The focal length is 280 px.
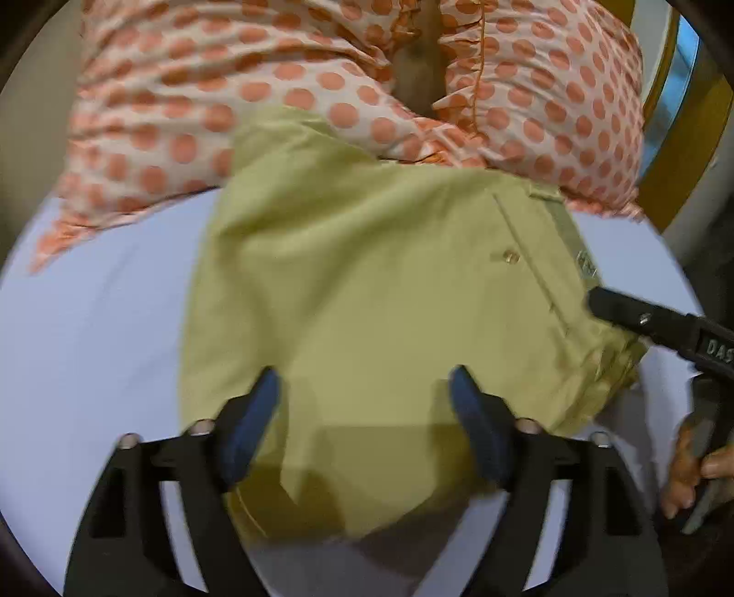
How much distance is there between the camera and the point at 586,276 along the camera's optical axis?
18.3cm

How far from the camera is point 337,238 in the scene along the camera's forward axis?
0.492 ft

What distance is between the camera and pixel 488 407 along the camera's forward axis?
0.085m

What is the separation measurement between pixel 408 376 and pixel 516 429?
0.062 m

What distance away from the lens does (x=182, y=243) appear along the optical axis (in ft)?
0.579

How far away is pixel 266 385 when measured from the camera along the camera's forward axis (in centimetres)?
9.8

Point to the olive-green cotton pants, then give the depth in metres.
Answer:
(376, 294), 0.151 metres

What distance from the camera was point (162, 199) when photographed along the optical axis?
0.623ft

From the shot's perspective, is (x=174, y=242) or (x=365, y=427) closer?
(x=365, y=427)

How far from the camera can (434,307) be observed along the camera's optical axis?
148 mm

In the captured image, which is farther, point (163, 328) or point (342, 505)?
point (163, 328)

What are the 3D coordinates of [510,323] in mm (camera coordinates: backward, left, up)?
(-146, -82, -13)

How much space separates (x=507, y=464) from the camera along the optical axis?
0.210 feet

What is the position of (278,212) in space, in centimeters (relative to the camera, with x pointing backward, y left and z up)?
(-14.0, 4.7, 4.7)

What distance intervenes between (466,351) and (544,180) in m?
0.271

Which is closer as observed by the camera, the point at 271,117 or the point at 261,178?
the point at 261,178

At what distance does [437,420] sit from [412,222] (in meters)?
0.118

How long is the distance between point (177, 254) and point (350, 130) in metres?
0.176

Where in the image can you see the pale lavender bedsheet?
(92, 331)
